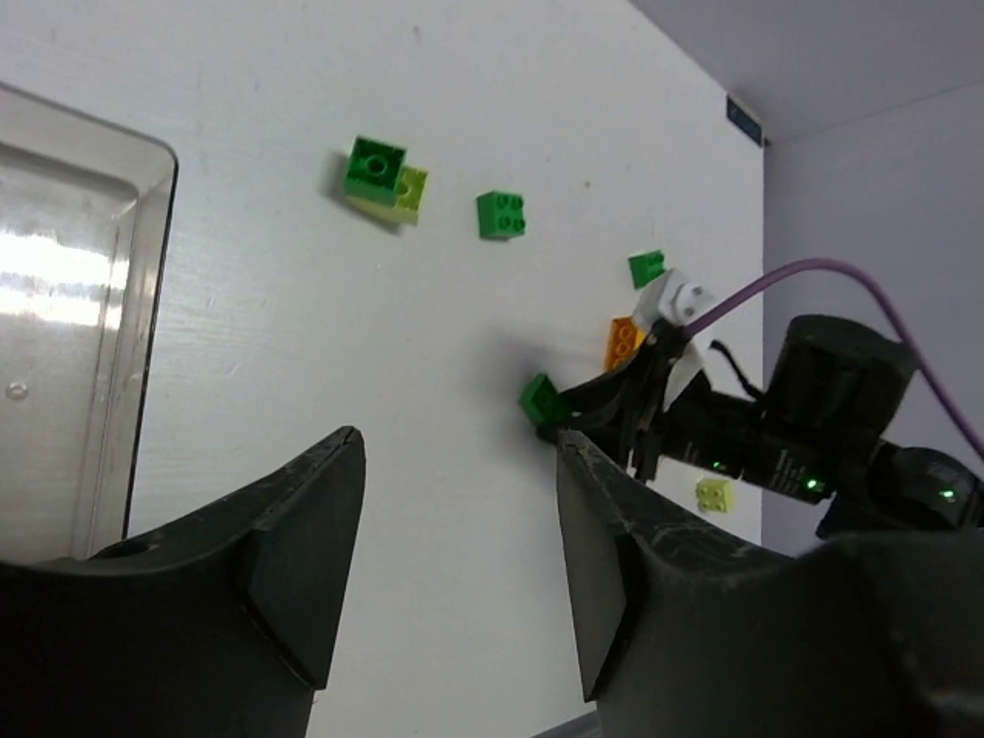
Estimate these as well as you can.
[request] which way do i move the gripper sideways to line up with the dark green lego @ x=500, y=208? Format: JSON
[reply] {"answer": "right"}
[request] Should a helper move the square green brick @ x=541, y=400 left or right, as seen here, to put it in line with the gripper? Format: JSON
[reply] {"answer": "left"}
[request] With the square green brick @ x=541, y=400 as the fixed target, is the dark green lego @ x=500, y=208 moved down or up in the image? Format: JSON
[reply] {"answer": "down"}
